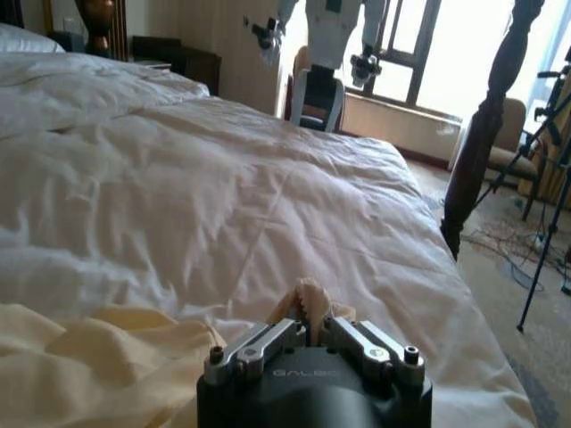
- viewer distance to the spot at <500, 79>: 92.0 centimetres
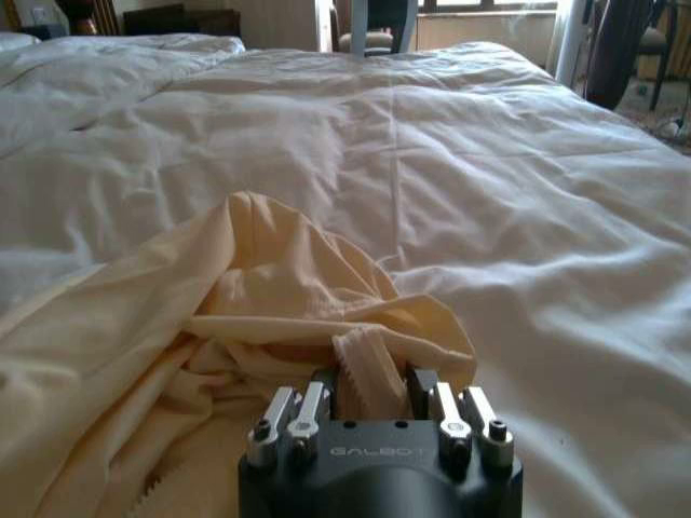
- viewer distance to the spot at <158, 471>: 18.5 centimetres
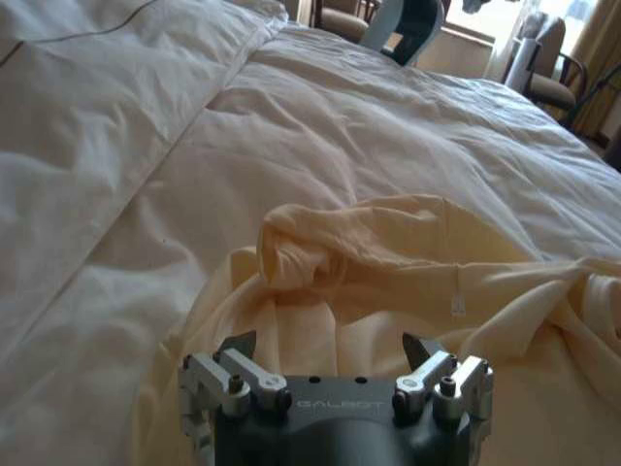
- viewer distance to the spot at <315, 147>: 49.9 centimetres
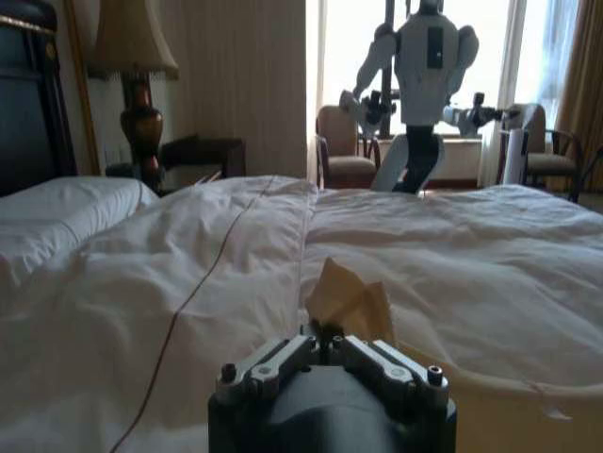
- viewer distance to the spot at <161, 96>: 237.1 centimetres
